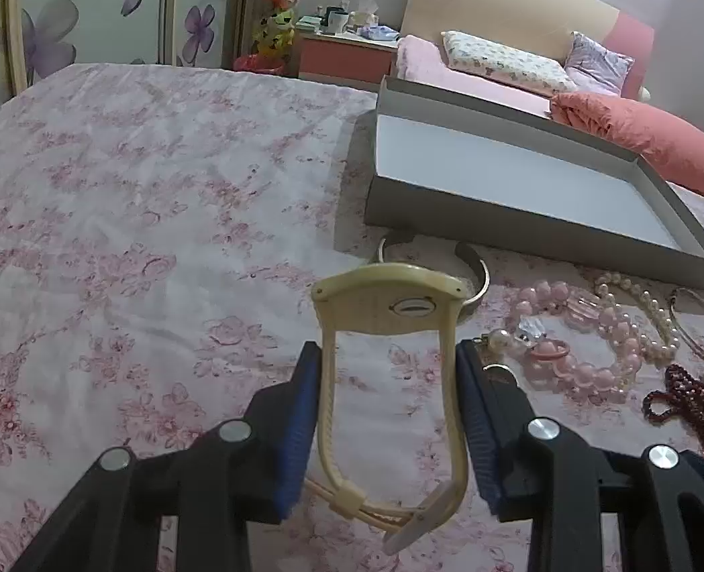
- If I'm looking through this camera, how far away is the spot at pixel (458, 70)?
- It's roughly 1576 mm from the lens.
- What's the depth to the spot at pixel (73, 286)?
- Somewhere near 181 mm.
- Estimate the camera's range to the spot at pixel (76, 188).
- 233 mm, roughly.
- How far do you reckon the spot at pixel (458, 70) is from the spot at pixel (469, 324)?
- Estimated: 1714 mm.
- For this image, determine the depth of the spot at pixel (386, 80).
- Around 371 mm.
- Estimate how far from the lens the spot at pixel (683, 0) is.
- Somewhere near 1400 mm.
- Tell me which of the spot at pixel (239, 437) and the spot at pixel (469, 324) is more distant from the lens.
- I think the spot at pixel (469, 324).
